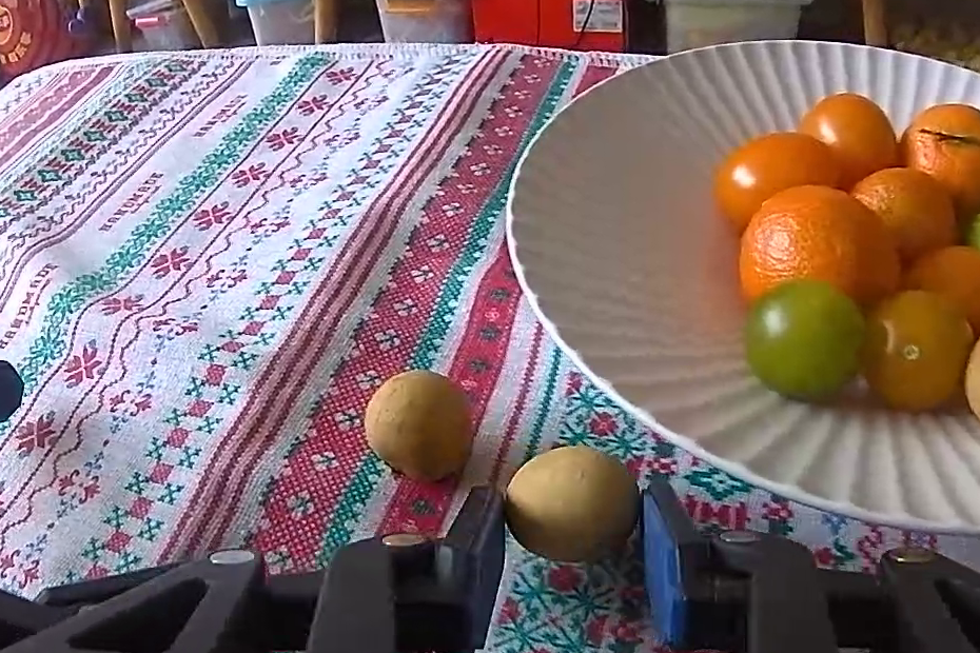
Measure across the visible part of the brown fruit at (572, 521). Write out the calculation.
Actual size ~ 2.1 cm
Opposite edges: (572, 447), (572, 564)
Apparent size = 564 - 447 = 117 px
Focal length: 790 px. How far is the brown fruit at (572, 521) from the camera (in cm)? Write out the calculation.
Distance from the camera = focal length * actual size / apparent size = 790 * 2.1 / 117 = 14.2 cm
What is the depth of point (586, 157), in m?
0.230
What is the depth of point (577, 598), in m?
0.163
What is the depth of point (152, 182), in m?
0.298
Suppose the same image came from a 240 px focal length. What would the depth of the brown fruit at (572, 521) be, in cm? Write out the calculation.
Distance from the camera = focal length * actual size / apparent size = 240 * 2.1 / 117 = 4.3 cm
